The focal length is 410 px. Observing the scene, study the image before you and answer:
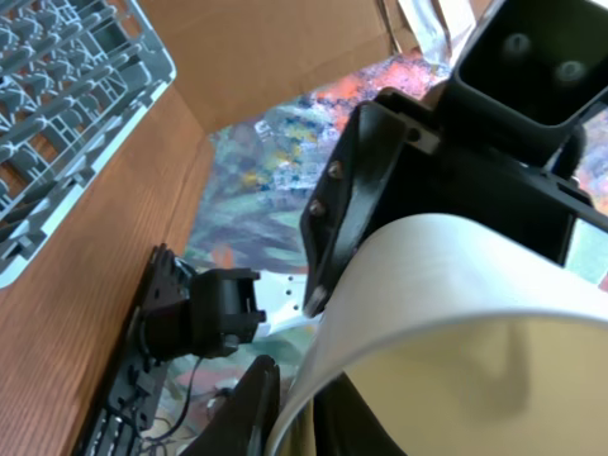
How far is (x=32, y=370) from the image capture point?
0.366 meters

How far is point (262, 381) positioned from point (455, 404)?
0.073 m

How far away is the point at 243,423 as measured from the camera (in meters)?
0.063

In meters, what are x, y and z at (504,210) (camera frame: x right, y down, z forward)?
(0.078, -0.007, 0.161)

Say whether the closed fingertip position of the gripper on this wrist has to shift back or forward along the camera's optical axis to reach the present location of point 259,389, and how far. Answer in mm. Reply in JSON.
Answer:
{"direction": "back", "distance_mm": 21}

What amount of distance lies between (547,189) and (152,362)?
43.1cm

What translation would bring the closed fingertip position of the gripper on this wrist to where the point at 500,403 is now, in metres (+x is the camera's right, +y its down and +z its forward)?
(0.058, 0.016, 0.022)

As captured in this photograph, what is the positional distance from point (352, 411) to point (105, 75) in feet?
2.082

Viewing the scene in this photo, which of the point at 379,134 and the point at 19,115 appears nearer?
the point at 379,134

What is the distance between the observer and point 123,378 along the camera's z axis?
427mm

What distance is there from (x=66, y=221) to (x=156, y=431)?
0.862 ft

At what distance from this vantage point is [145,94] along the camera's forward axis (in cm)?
55.4

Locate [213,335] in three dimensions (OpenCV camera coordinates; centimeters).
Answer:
(-8.9, 10.5, 40.1)

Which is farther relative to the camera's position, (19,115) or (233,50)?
(233,50)

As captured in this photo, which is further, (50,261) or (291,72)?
(291,72)

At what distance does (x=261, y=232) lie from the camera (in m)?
1.074

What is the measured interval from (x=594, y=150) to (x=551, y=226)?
85.5 centimetres

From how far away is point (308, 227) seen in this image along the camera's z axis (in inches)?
6.63

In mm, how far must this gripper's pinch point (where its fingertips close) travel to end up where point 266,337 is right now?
358

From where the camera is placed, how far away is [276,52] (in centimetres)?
79.4

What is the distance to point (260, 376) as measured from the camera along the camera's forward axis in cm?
8.0

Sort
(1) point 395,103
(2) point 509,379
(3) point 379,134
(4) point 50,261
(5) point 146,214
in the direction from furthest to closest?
(5) point 146,214, (4) point 50,261, (1) point 395,103, (3) point 379,134, (2) point 509,379

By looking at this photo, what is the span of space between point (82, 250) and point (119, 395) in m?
0.170

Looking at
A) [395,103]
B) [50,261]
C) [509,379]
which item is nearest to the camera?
[509,379]

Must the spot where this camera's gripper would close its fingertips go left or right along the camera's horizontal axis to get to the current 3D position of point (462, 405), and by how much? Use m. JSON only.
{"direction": "right", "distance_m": 0.049}

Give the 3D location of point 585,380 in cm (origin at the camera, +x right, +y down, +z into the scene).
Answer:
(7.0, 3.8, 10.2)

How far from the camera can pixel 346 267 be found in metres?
0.121
